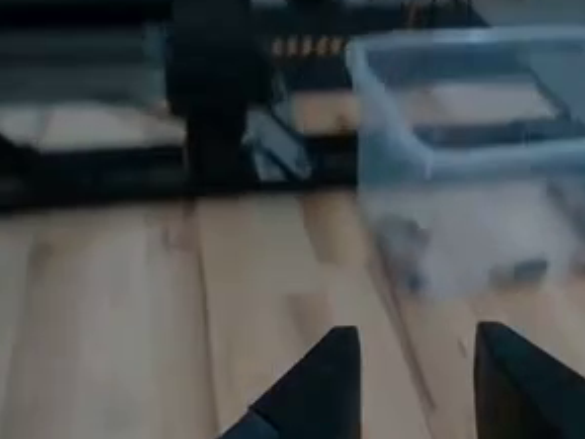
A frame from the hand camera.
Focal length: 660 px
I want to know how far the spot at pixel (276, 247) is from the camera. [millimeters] About 566mm.
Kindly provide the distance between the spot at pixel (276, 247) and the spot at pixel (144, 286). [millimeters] About 113mm.
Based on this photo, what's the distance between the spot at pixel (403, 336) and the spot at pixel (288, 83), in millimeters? About 383mm.
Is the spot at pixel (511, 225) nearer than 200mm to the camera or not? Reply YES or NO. NO.
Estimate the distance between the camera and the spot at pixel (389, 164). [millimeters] About 488mm.
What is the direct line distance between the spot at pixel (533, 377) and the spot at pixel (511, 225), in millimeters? About 432mm.
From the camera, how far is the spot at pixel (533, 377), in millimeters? About 80mm.
